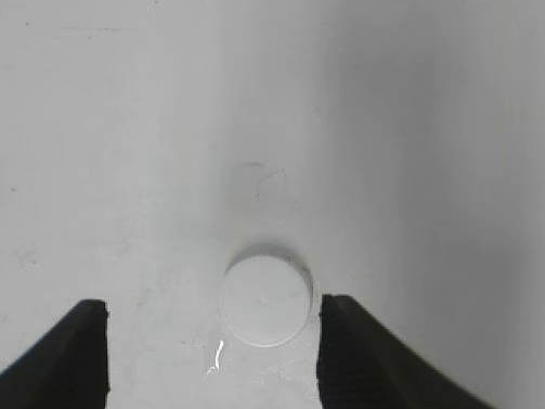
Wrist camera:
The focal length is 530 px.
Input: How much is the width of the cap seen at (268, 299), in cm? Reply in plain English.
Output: Measured across, the cap seen at (268, 299) comes to 4.0 centimetres.
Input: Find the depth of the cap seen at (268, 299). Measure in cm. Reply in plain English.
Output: Measured from the camera, the cap seen at (268, 299) is 22.3 centimetres away.
